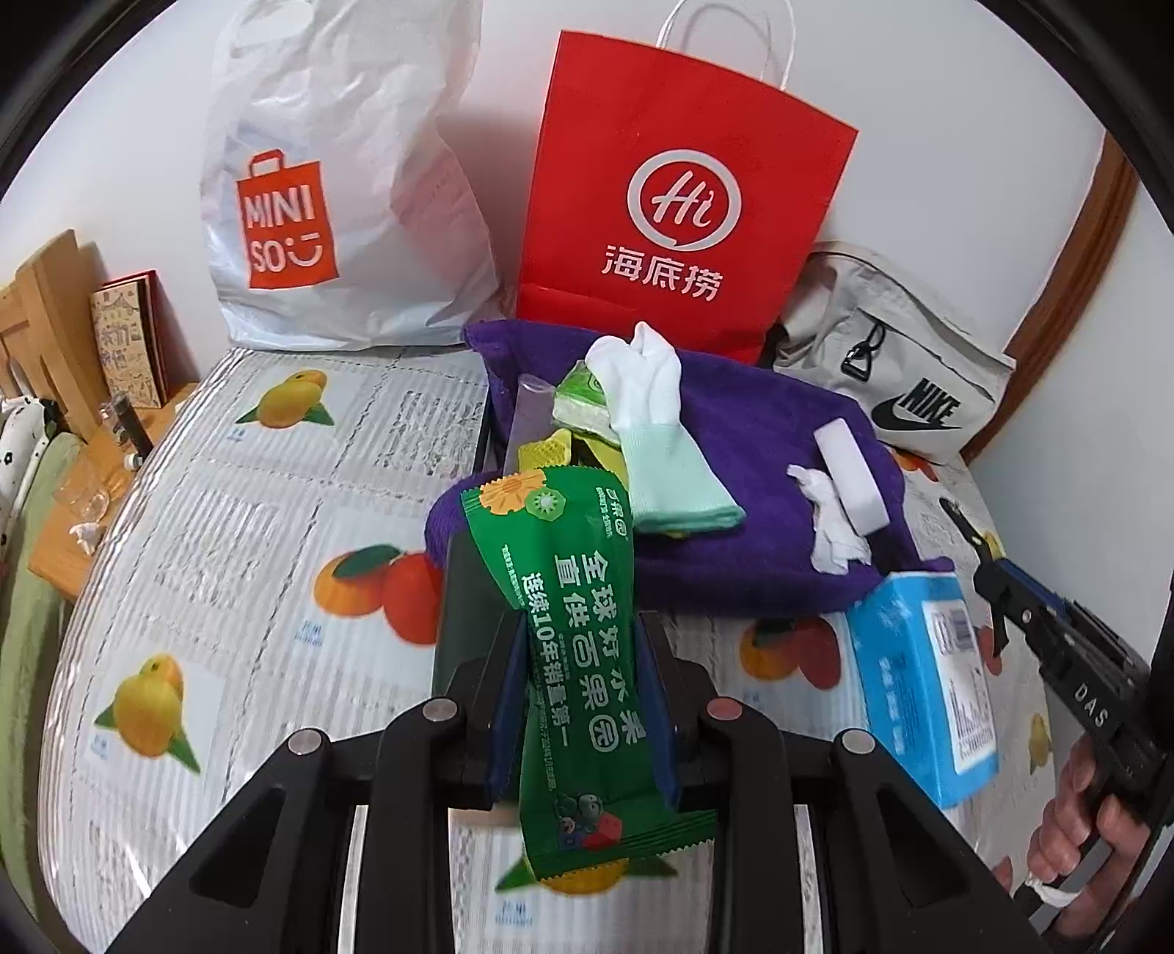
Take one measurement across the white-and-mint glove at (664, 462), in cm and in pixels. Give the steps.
Actual size: about 12.7 cm
Opposite edges: (611, 336), (695, 533)
Size in the image = sqrt((695 - 611)^2 + (533 - 336)^2) = 214 px
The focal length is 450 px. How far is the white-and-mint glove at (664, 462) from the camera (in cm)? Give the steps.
Depth = focal length * actual size / size in the image = 450 * 12.7 / 214 = 26.7 cm
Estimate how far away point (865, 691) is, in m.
0.239
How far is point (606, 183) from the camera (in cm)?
26.5
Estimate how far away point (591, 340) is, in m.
0.338
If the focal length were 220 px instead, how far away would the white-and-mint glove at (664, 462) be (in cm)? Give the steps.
Depth = focal length * actual size / size in the image = 220 * 12.7 / 214 = 13.1 cm
